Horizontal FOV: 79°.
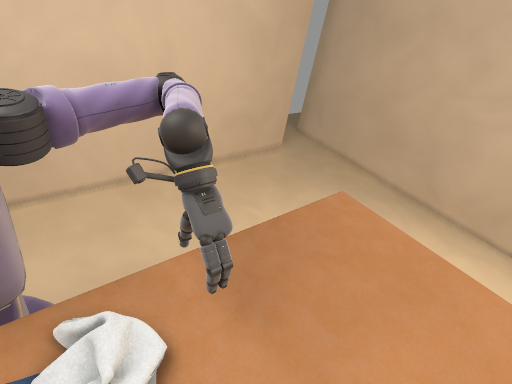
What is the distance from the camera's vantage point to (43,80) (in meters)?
1.488

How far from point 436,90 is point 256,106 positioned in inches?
49.78

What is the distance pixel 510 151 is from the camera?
6.258 ft

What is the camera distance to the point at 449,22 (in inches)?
78.26

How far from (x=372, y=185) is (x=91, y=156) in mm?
2043

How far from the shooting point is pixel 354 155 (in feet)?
9.102

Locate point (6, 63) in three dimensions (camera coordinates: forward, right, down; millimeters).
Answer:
(1372, -1096, -564)

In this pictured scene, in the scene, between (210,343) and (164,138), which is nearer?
(164,138)

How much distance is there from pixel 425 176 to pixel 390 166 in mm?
280

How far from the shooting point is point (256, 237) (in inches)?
28.17

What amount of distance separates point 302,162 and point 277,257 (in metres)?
2.070

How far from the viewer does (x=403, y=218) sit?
221.4 cm

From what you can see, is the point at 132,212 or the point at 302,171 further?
the point at 302,171

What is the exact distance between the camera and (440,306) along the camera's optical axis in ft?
2.082

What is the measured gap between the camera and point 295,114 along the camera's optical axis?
366.1 cm

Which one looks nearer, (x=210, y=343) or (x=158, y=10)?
(x=210, y=343)

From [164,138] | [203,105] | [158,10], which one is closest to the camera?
[164,138]

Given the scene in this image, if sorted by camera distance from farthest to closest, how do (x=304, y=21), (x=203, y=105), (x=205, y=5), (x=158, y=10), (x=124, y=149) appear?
(x=304, y=21) → (x=203, y=105) → (x=124, y=149) → (x=205, y=5) → (x=158, y=10)

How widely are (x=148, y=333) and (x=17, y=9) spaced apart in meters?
1.531

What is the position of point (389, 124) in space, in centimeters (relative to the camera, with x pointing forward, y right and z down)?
(245.7, 104.9, -53.1)

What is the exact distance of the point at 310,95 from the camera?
299.1cm

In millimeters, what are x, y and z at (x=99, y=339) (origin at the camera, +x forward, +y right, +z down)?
(424, -212, 200)

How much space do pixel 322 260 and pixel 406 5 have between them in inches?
88.15
